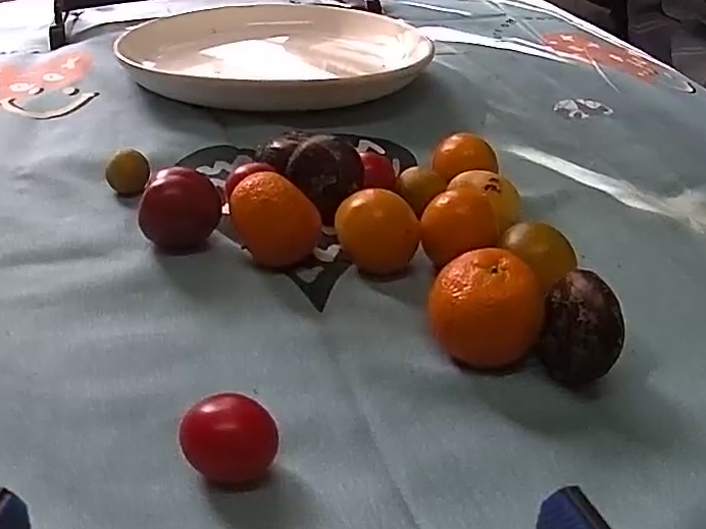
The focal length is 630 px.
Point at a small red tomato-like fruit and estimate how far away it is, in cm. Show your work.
Position in the image: (227, 436)
Endpoints: (194, 403), (264, 473)
Size in the image = sqrt((264 - 194)^2 + (473 - 403)^2) = 99 px
Physical size ≈ 3.1 cm
Distance = focal length * physical size / size in the image = 630 * 3.1 / 99 = 19.7 cm
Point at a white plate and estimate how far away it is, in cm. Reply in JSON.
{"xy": [243, 58], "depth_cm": 50.5}
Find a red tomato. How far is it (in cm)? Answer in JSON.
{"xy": [380, 173], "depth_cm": 31.8}
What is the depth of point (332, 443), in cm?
20.8
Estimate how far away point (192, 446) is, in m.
0.188
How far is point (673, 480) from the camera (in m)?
0.182
